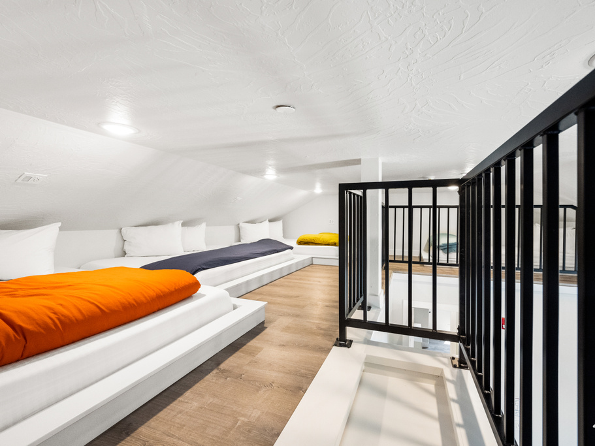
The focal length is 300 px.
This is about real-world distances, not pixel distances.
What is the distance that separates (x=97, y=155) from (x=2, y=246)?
1.12 metres

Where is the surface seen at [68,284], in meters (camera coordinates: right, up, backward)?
(-1.39, -0.37, -1.77)

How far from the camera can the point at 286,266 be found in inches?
183

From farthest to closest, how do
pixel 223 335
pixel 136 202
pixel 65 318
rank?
pixel 136 202
pixel 223 335
pixel 65 318

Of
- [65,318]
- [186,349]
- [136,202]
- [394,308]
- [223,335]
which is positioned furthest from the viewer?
[394,308]

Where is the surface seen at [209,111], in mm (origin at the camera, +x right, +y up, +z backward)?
(-566, 715, -1913)

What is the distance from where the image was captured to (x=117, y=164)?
9.07 ft

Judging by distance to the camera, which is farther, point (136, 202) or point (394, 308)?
point (394, 308)

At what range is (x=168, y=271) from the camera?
216 cm

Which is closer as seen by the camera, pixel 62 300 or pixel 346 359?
pixel 62 300

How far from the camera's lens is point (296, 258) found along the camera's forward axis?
5.50 metres

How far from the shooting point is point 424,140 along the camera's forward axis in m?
2.69

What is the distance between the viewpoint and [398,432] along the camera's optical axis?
143 centimetres

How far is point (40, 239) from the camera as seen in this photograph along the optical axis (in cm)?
275

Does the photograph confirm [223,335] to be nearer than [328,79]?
No

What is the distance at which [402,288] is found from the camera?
178 inches

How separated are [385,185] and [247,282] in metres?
2.09

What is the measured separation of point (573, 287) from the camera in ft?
12.6

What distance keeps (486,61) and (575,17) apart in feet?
1.02

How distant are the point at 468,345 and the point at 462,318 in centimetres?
23

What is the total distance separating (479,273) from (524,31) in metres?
0.94

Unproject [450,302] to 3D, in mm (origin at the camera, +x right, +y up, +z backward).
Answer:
(2115, -1098, -4232)

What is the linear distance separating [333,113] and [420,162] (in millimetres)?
2142
